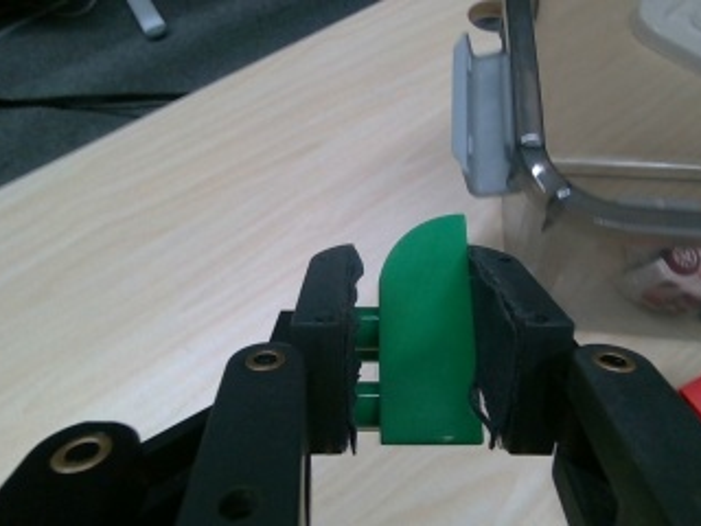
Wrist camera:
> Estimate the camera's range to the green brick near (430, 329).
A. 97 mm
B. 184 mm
A.
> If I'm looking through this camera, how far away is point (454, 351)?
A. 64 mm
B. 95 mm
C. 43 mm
B.
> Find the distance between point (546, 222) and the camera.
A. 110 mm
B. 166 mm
B.
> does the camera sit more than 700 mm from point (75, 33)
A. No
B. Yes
B.
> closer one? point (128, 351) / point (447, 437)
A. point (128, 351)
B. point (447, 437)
B.
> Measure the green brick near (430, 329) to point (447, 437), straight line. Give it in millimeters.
21 mm
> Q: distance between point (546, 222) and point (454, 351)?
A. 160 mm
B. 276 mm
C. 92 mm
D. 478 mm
C.
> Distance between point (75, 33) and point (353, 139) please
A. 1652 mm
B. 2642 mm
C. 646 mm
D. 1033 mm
A.
